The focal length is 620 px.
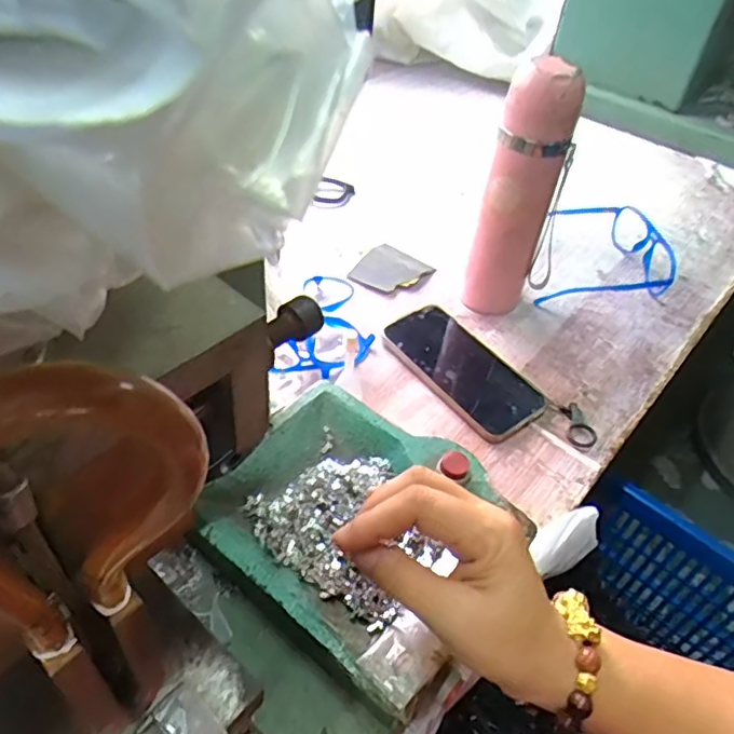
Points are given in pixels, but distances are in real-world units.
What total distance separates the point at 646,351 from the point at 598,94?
2.062ft

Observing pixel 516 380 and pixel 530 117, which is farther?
pixel 516 380

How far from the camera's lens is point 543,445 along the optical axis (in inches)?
20.93

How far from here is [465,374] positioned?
57.6 centimetres

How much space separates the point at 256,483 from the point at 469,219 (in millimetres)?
440

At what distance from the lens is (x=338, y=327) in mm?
594

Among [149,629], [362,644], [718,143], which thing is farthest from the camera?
[718,143]

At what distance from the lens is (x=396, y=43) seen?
1.105 metres

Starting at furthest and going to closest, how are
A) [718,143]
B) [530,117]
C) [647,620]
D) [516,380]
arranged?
1. [647,620]
2. [718,143]
3. [516,380]
4. [530,117]

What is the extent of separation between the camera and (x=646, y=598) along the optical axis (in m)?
1.025

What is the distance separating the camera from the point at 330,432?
0.447m

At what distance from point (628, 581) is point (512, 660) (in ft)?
2.822

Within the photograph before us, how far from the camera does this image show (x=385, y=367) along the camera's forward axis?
58.4cm

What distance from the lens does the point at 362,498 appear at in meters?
0.410

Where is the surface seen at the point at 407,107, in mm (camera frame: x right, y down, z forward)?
(80, -515, 1224)

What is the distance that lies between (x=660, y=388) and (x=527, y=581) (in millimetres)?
372

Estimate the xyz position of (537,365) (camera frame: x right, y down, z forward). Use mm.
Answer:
(166, -2, 602)

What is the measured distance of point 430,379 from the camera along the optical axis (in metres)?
0.567

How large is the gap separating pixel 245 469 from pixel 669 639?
0.950 metres

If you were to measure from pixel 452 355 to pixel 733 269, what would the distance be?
0.420 metres

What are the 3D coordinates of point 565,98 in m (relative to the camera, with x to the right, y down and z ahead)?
(0.155, -0.210, 0.482)

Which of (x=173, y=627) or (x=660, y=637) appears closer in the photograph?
(x=173, y=627)

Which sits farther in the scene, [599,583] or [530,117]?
[599,583]
